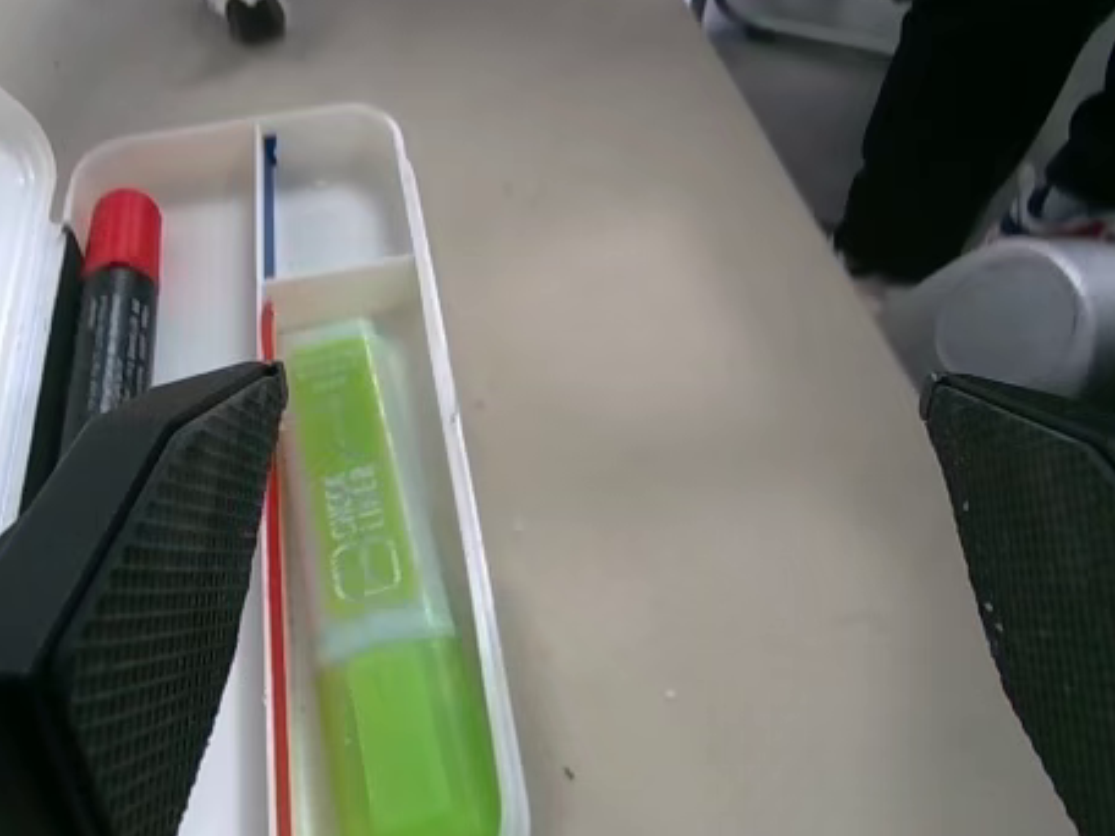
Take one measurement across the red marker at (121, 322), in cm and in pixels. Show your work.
Actual span ~ 1.6 cm
Endpoints: (80, 317), (155, 327)
Apparent span = sqrt((155 - 80)**2 + (327 - 317)**2) = 76 px
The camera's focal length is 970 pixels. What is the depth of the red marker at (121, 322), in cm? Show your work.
Distance from the camera = focal length * actual span / apparent span = 970 * 1.6 / 76 = 20.4 cm
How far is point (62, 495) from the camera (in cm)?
6.8
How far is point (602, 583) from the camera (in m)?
0.189
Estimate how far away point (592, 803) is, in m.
0.163
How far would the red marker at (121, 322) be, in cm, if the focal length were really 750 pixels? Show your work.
Distance from the camera = focal length * actual span / apparent span = 750 * 1.6 / 76 = 15.8 cm
